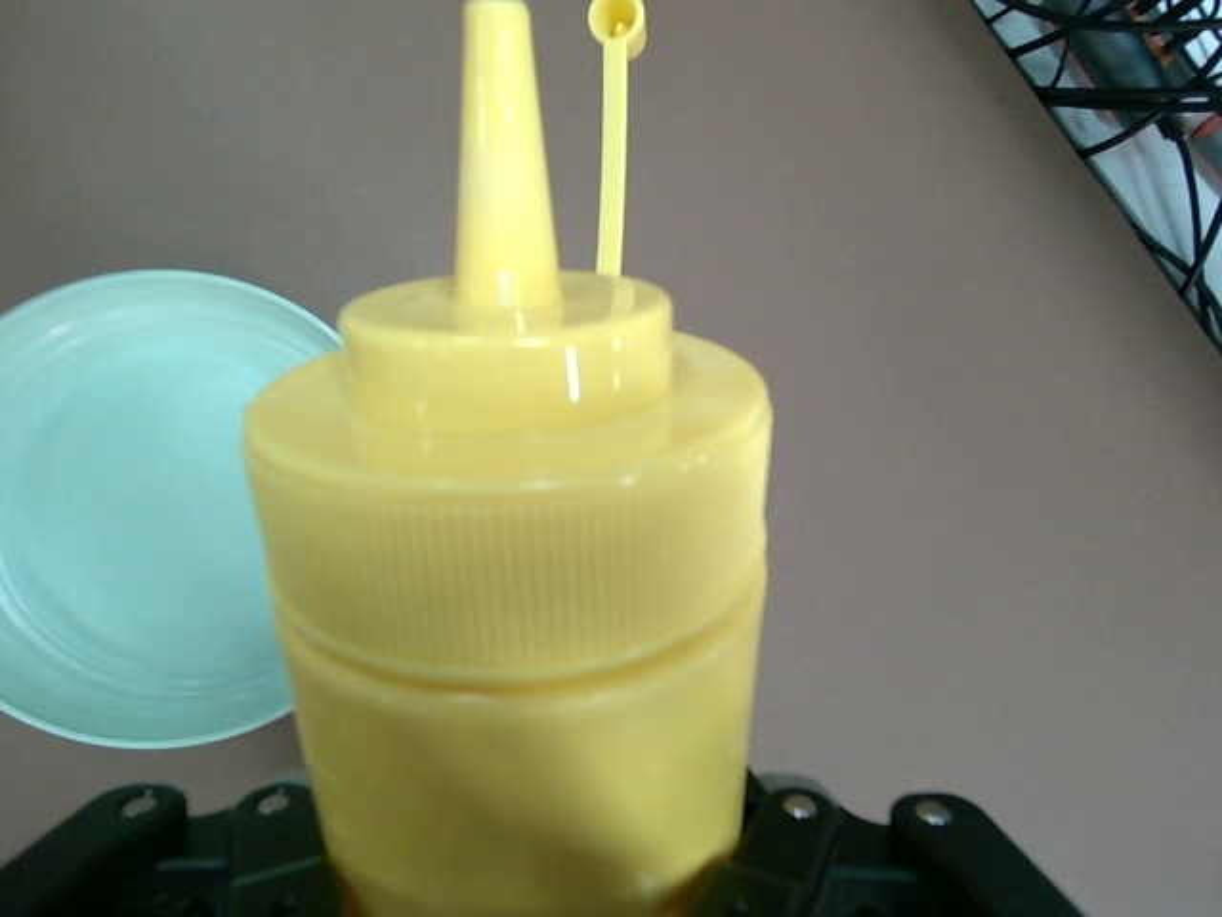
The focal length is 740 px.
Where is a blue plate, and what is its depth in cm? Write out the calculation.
Location: (138, 639)
Edge pixels: (168, 272), (168, 746)
Size in pixels = 746 - 272 = 474 px
Actual size: about 19.8 cm
Depth = focal length * actual size / size in pixels = 740 * 19.8 / 474 = 30.9 cm
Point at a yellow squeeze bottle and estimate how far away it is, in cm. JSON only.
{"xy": [510, 488], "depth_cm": 6.4}
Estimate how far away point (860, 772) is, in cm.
39.1
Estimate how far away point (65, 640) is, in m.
0.310
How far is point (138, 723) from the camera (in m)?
0.305
